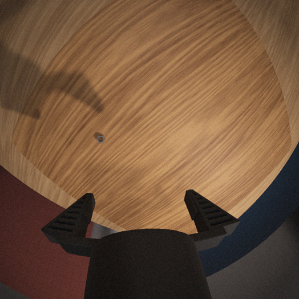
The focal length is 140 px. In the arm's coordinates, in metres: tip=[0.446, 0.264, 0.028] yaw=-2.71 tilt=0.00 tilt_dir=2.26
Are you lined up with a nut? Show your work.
Nut: pixel (99, 140)
Going straight down, the gripper lands at: (137, 151)
Offset right in the image ≈ -0.048 m
Offset up in the image ≈ 0.018 m
Image right, in the arm's axes = (cos(yaw), sin(yaw)) = (cos(-2.71), sin(-2.71)) = (-0.908, -0.418)
Image up, in the arm's axes = (-sin(yaw), cos(yaw)) = (0.418, -0.908)
Move = offset right × image right + offset up × image up = -0.048 × (-0.908, -0.418) + 0.018 × (0.418, -0.908) = (0.051, 0.004) m
Target = tip + move = (0.446, 0.264) + (0.051, 0.004) = (0.497, 0.268) m
Distance to move = √(0.051² + 0.004²) = 0.051 m
Lined up (within 0.02 m)? 0.051 ≥ 0.02, so no
